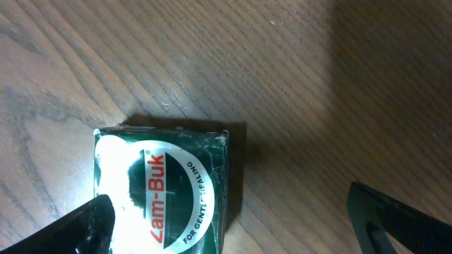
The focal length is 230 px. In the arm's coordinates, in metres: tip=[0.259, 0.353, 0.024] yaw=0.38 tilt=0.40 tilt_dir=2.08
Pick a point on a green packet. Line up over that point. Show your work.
Green packet: at (162, 166)
Where the gripper would land: (224, 201)
Error right in the image ≈ -0.028 m
Error up in the image ≈ 0.017 m
Image right, in the arm's axes = (cos(yaw), sin(yaw)) = (cos(0.38), sin(0.38)) = (0.929, 0.371)
Image up, in the arm's axes = (-sin(yaw), cos(yaw)) = (-0.371, 0.929)
Move = error right · image right + error up · image up = -0.028 · (0.929, 0.371) + 0.017 · (-0.371, 0.929) = (-0.032, 0.005) m
Goal = tip + move = (0.259, 0.353) + (-0.032, 0.005) = (0.227, 0.358) m
Length of the move = √((-0.032)² + 0.005²) = 0.032 m
Lined up before the move (within 0.02 m)? 0.032 ≥ 0.02, so no
